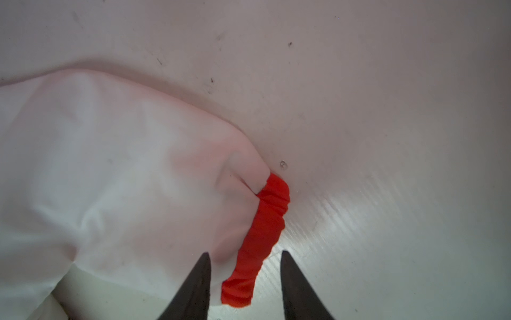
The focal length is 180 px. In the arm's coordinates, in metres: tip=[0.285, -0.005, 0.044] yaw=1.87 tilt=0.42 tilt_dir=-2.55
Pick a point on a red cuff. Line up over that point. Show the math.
Red cuff: pixel (262, 230)
Spot straight below the gripper: (253, 243)
Offset right in the image ≈ 0.006 m
Offset up in the image ≈ 0.008 m
Image right, in the arm's axes = (cos(yaw), sin(yaw)) = (cos(1.87), sin(1.87)) = (-0.295, 0.956)
Image up, in the arm's axes = (-sin(yaw), cos(yaw)) = (-0.956, -0.295)
Move = offset right × image right + offset up × image up = 0.006 × (-0.295, 0.956) + 0.008 × (-0.956, -0.295) = (-0.009, 0.003) m
New position = tip + move = (0.285, -0.005) + (-0.009, 0.003) = (0.276, -0.002) m
Distance to move = √((-0.009)² + 0.003²) = 0.009 m
Lined up already (within 0.02 m)? 0.009 < 0.02, so yes
